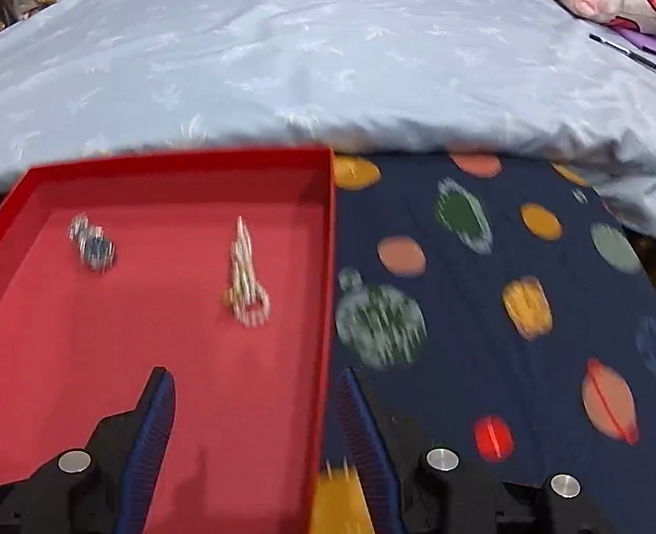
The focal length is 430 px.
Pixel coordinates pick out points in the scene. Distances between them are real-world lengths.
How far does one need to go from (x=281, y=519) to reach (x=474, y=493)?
0.133 meters

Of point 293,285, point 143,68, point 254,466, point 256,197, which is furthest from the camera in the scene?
point 143,68

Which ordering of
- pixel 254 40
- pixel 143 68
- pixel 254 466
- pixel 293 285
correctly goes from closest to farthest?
pixel 254 466, pixel 293 285, pixel 143 68, pixel 254 40

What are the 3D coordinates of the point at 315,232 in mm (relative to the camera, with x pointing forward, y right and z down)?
(288, -8, -23)

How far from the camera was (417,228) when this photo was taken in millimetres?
294

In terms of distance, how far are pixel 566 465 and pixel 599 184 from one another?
1.008 feet

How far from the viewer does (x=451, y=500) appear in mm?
68

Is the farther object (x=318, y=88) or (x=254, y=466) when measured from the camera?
(x=318, y=88)

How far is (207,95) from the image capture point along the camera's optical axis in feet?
1.163

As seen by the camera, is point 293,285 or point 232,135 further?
point 232,135

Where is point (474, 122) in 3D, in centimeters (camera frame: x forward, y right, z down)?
(33.8, 12.8, -12.1)

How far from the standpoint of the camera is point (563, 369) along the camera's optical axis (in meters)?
0.223

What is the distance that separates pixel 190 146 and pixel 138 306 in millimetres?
136

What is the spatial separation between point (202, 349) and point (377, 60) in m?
0.334

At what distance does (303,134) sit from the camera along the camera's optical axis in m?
0.322

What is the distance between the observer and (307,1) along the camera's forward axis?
557 millimetres

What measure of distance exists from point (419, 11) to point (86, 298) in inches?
22.59

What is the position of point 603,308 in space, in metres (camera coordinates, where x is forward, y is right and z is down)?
(0.252, 0.191, 0.027)

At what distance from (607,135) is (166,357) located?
0.428m

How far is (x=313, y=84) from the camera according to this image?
0.365m

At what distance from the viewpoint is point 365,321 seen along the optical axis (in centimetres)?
24.4

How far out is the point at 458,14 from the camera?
0.550m

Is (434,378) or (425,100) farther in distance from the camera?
(425,100)
